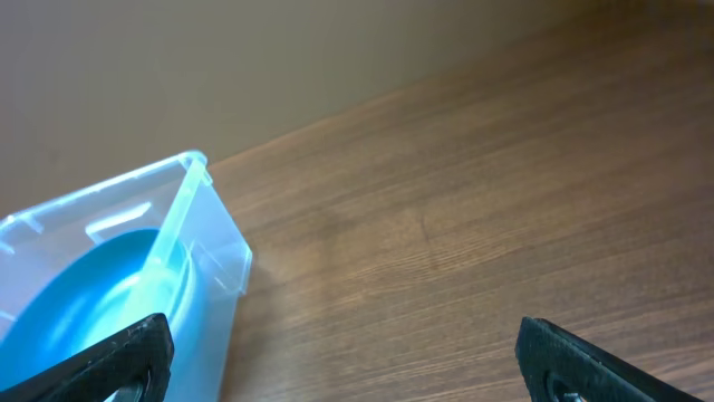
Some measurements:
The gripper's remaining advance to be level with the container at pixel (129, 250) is 10.7 inches.
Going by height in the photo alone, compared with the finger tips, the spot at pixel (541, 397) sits lower.
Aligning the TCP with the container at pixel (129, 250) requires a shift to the left.
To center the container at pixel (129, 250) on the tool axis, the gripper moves 10.0 inches left and 5.9 inches down.
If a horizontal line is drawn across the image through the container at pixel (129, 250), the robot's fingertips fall below it.
